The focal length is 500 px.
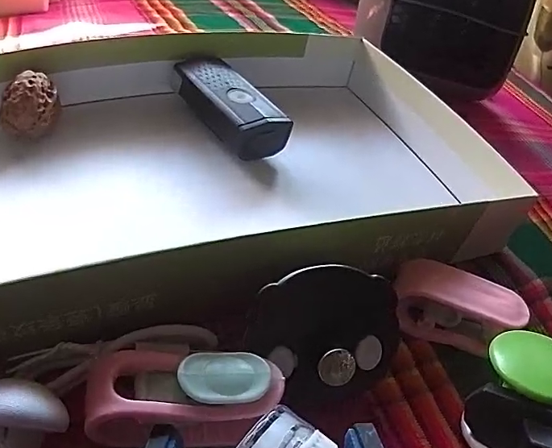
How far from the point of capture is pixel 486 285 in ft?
0.51

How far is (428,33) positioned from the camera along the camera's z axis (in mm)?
295

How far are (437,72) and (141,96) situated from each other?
0.19 metres

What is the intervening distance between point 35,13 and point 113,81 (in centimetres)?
18.5

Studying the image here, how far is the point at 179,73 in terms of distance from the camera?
22.8 cm

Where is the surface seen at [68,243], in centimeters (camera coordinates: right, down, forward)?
(-7.2, 0.5, 16.2)

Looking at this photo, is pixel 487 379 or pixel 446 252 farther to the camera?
pixel 446 252

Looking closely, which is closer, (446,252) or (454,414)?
(454,414)

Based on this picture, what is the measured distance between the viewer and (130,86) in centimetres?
23.5

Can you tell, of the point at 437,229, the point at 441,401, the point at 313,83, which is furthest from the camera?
the point at 313,83

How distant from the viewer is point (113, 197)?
0.18 metres

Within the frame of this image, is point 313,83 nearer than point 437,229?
No

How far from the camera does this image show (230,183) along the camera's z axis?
0.20m

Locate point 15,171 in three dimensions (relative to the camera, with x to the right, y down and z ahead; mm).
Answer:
(-106, -25, 185)

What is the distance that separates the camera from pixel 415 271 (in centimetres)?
16.0

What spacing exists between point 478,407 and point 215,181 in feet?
0.43

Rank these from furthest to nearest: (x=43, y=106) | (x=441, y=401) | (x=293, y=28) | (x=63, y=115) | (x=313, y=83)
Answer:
(x=293, y=28)
(x=313, y=83)
(x=63, y=115)
(x=43, y=106)
(x=441, y=401)

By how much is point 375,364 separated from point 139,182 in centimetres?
11.5

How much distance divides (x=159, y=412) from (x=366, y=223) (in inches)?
3.21

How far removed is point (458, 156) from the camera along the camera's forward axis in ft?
0.75

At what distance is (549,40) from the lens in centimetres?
46.2

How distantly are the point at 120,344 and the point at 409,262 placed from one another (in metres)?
0.10

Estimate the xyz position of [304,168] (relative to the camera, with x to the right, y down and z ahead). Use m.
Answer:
(0.013, -0.025, 0.223)
